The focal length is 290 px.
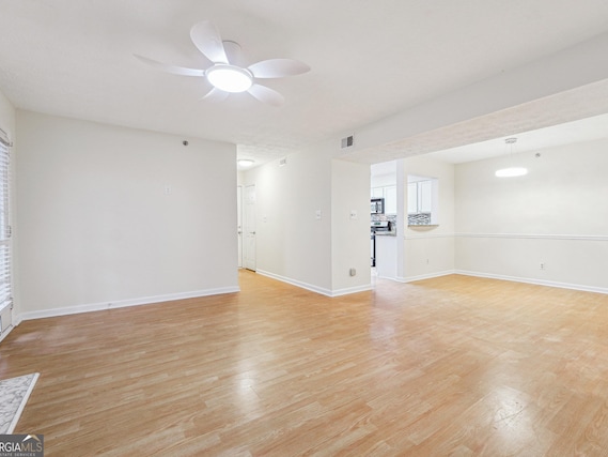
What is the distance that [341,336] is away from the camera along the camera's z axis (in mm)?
2963

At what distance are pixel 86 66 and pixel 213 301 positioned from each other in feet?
10.3

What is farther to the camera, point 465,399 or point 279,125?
point 279,125

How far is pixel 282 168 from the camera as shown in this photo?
5847 mm

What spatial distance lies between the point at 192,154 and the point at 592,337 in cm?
550

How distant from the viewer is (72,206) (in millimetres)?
3897

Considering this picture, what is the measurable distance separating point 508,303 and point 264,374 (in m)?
3.70

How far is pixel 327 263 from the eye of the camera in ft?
15.4

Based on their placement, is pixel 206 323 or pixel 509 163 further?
pixel 509 163

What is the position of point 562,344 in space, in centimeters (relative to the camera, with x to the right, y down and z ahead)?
(247, 110, 265)

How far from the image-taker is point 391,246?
5.97 meters

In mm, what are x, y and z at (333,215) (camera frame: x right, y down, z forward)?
(491, -205, 4610)

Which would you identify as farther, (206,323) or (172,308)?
(172,308)

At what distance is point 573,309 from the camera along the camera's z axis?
3.69 m

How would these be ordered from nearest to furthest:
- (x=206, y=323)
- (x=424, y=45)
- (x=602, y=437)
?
(x=602, y=437) → (x=424, y=45) → (x=206, y=323)

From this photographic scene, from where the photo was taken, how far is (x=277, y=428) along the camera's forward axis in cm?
166

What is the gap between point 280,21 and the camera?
1.95 m

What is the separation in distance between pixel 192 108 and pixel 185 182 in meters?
1.44

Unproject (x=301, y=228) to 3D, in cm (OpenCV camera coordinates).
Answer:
(-2, 0, 527)

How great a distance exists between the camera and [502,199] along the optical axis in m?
5.83

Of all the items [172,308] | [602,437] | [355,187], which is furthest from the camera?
[355,187]

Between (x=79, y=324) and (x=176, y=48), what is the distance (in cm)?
318

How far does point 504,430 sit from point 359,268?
11.2ft
